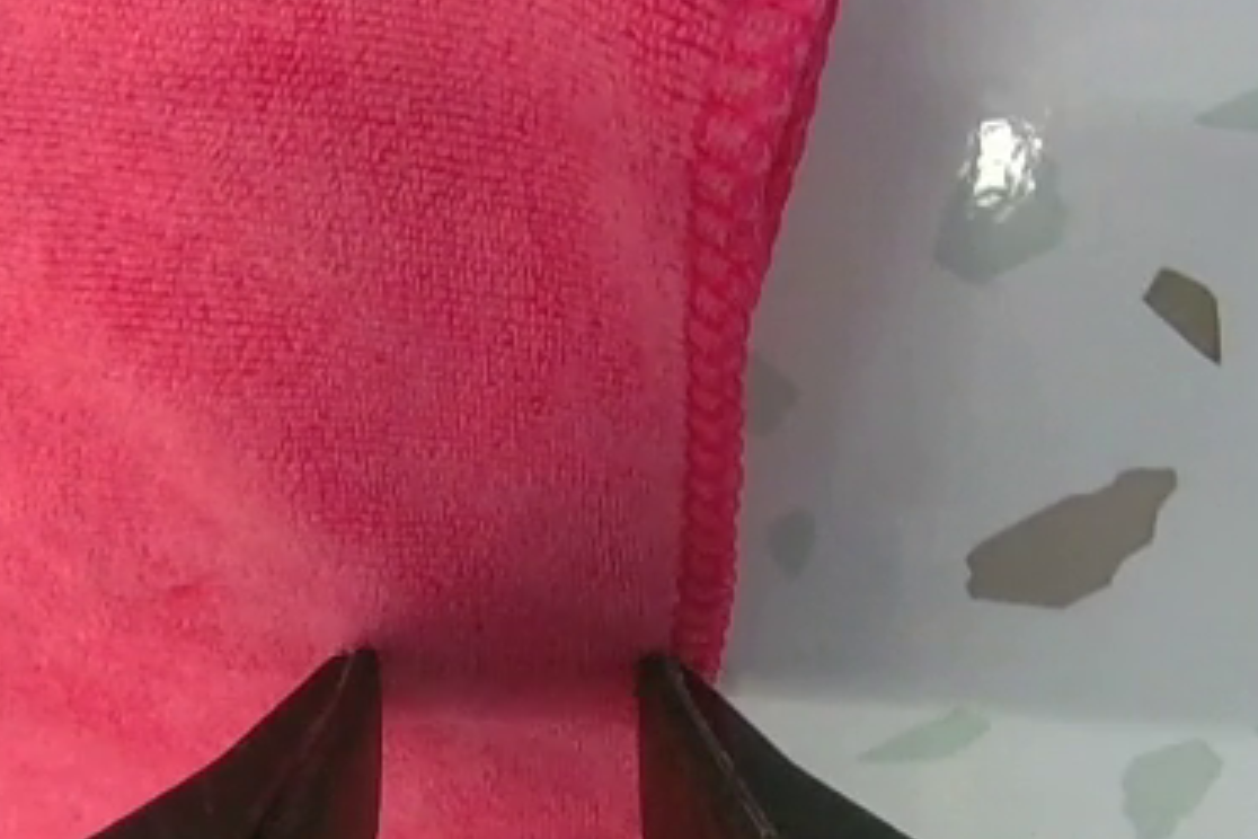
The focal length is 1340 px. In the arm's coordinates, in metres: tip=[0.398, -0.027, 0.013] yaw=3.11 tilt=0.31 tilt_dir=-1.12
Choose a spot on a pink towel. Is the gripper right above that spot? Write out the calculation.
Pink towel: at (72, 238)
Spot straight below the gripper: (507, 678)
Offset right in the picture ≈ -0.042 m
Offset up in the picture ≈ 0.051 m
Picture right, in the arm's axes = (cos(yaw), sin(yaw)) = (cos(3.11), sin(3.11)) = (-1.000, 0.032)
Picture up, in the arm's axes = (-sin(yaw), cos(yaw)) = (-0.032, -1.000)
Move = offset right × picture right + offset up × picture up = -0.042 × (-1.000, 0.032) + 0.051 × (-0.032, -1.000) = (0.040, -0.052) m
Target = tip + move = (0.398, -0.027) + (0.040, -0.052) = (0.438, -0.079) m
Length of the move = √(0.040² + (-0.052)²) = 0.066 m
Lined up (within 0.02 m)? 0.066 ≥ 0.02, so no
